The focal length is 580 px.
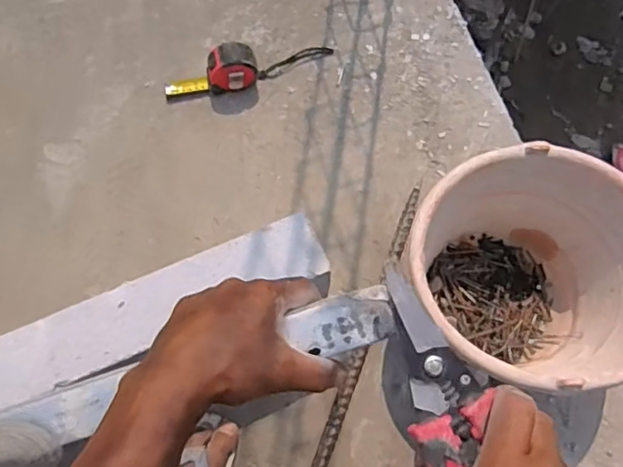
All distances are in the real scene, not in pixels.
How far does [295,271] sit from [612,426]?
0.484 meters

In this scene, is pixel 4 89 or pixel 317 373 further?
pixel 4 89

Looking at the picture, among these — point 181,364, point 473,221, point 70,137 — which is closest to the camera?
point 181,364

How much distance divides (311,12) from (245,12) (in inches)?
4.29

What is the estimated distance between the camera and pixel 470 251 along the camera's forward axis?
31.61 inches

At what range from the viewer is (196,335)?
345 mm

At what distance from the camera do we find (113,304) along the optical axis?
1.924ft

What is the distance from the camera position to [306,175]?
2.822 ft

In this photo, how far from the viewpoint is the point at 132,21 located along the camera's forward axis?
3.156ft

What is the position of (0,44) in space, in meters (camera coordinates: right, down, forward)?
(-0.498, -0.303, 0.939)

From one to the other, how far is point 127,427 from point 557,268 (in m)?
0.643

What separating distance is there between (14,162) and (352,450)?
63.2cm

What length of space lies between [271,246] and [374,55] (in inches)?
18.37

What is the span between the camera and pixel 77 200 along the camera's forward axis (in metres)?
0.839

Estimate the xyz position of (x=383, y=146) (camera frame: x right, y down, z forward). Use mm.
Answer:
(110, -131, 884)

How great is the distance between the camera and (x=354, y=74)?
0.929 meters

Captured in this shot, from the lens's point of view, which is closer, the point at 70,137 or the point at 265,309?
the point at 265,309

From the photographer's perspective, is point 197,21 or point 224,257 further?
point 197,21

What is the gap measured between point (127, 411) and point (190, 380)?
3.8 centimetres

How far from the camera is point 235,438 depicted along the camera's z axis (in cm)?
71.6

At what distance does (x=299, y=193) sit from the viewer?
850 mm

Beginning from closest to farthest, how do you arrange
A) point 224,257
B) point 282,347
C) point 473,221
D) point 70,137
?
point 282,347
point 224,257
point 473,221
point 70,137

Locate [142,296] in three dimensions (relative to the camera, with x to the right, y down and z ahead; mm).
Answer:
(-172, 64, 593)
